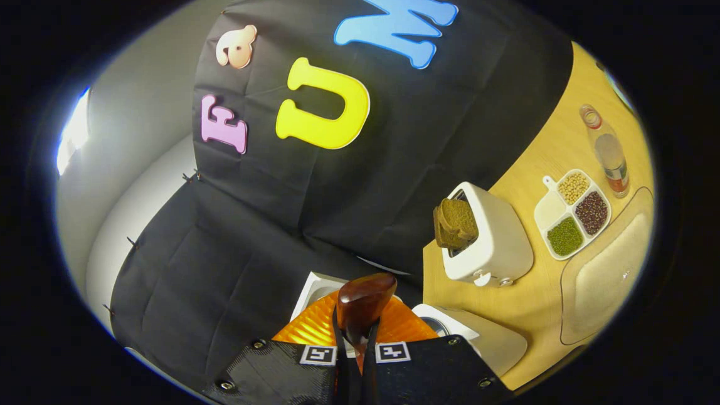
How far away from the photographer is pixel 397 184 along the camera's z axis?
0.704 metres

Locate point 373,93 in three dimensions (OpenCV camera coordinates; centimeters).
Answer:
(4.2, -35.7, 50.5)

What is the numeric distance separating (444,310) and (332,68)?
74.9 centimetres

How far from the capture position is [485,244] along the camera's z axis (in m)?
0.284

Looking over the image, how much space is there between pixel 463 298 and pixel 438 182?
0.423 m

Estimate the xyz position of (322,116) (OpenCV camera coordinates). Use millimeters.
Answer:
(-122, -326, 607)

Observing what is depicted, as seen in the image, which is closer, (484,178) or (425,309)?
(425,309)

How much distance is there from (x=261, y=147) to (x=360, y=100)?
1.465ft

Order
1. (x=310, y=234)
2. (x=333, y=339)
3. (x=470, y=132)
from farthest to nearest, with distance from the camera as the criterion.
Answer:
(x=310, y=234) → (x=470, y=132) → (x=333, y=339)

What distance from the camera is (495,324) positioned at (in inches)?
10.01

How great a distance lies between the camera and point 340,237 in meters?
0.860

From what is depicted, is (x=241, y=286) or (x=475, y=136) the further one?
(x=241, y=286)

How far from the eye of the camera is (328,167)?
71.0cm

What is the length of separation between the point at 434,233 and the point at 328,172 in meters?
0.511

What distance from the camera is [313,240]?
0.888m

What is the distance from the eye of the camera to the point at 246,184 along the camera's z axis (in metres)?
0.795

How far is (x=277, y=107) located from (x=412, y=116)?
473 mm

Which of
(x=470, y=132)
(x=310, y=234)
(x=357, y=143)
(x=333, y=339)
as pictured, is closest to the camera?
(x=333, y=339)

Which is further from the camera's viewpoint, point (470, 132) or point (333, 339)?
point (470, 132)

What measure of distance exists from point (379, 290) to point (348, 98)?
1.967 feet

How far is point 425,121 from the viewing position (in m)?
0.521

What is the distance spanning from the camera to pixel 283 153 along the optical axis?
71.9 centimetres

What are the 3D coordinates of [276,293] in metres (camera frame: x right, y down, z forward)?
(-0.483, 0.607, 0.996)
